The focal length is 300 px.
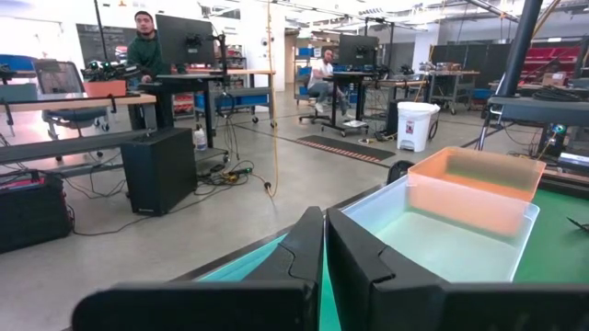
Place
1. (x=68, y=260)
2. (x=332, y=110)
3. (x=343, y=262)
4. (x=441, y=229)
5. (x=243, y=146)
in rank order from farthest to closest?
(x=332, y=110) > (x=243, y=146) > (x=68, y=260) > (x=441, y=229) > (x=343, y=262)

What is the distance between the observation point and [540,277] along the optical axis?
1.178 feet

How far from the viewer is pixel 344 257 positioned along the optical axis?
0.251 feet

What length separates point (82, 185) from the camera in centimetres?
278.0

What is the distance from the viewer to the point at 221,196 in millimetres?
2596

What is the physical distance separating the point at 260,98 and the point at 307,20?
197.5cm

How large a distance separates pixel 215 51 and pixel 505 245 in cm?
325.0

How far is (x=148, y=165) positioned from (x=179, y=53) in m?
1.287

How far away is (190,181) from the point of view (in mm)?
2593

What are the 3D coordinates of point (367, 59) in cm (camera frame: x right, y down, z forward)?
(100.3, -155.7, 423.1)

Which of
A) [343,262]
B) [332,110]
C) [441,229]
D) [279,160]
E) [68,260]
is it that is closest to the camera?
[343,262]

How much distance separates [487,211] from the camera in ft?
1.443

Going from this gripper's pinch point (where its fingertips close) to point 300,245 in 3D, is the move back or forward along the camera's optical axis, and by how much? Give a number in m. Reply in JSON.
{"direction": "back", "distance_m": 0.035}

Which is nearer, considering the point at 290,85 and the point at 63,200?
the point at 63,200

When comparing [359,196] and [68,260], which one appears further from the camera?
[359,196]

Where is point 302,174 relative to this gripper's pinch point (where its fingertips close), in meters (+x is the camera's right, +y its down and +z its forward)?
(0.043, 0.038, 2.967)

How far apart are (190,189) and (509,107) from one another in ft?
7.742

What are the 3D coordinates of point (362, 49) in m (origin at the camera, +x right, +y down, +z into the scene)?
(0.910, -1.676, 4.165)

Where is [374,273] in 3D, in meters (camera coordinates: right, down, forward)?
(0.016, 0.022, 0.061)

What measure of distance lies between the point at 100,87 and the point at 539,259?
8.850 feet

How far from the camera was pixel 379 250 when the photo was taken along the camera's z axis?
7.2cm

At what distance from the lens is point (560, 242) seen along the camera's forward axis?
0.429 m

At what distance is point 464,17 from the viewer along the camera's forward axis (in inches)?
195.90

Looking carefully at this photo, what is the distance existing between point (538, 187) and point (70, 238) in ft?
8.044

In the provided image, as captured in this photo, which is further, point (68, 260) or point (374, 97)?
point (374, 97)

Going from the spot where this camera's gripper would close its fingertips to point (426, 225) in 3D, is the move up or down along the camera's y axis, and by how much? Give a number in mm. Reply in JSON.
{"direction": "down", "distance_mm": 71}

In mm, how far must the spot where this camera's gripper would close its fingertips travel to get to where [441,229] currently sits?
416
